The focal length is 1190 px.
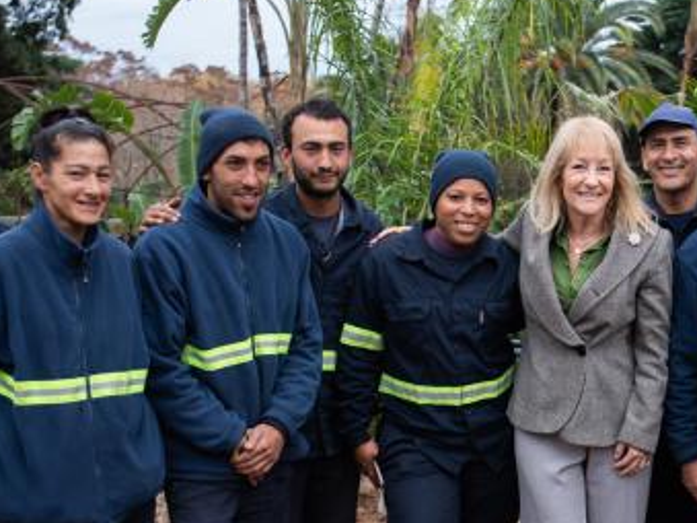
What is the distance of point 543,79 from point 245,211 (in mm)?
4027

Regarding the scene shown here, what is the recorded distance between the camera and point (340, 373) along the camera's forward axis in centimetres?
456

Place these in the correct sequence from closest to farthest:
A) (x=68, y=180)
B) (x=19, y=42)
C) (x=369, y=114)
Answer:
1. (x=68, y=180)
2. (x=369, y=114)
3. (x=19, y=42)

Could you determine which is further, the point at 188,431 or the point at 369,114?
the point at 369,114

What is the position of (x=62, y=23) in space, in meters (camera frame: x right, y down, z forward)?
(-6.28, -5.27, 28.70)

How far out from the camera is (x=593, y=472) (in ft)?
14.1

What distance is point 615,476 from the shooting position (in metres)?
4.27

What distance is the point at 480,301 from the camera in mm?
4398

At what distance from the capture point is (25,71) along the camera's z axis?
27383mm

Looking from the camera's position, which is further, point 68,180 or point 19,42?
point 19,42

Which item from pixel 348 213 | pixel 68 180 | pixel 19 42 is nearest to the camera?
pixel 68 180

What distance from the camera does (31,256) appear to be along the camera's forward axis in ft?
12.9

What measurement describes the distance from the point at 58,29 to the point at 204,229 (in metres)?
25.6

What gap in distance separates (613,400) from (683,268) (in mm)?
568

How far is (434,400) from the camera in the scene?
172 inches

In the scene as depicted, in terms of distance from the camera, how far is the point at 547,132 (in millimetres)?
7693

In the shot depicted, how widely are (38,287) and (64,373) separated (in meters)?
0.28

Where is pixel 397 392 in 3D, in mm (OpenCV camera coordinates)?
(185, 490, 4460)

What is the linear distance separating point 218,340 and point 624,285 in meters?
1.44

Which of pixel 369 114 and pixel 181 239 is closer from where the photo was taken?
pixel 181 239

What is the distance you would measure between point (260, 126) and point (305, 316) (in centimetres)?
70

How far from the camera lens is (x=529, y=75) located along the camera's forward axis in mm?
7710

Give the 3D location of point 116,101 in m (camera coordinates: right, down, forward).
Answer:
(-2.13, -1.47, 11.83)
